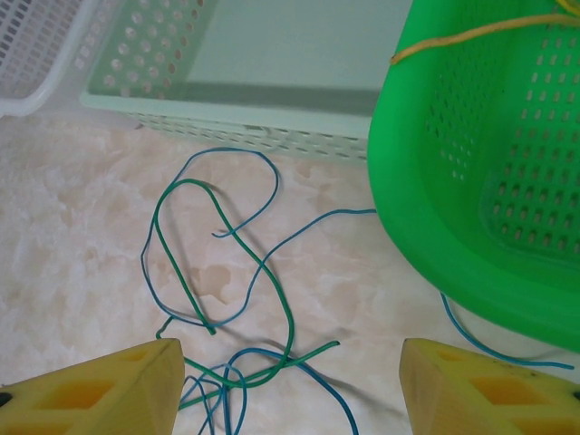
Along the gripper's pointing direction, the bright green basket at [474, 140] lies ahead of the fingertips by 13 centimetres.
To grasp the bright green basket at [474, 140], the jaws have to slide right.
My fingers reach the white basket at [283, 76] once I move 1 centimetre left, 5 centimetres up and 25 centimetres forward.
To bring the jaws onto the bright green basket at [474, 140] vertically in the wrist view, the gripper should travel 3 centimetres up.
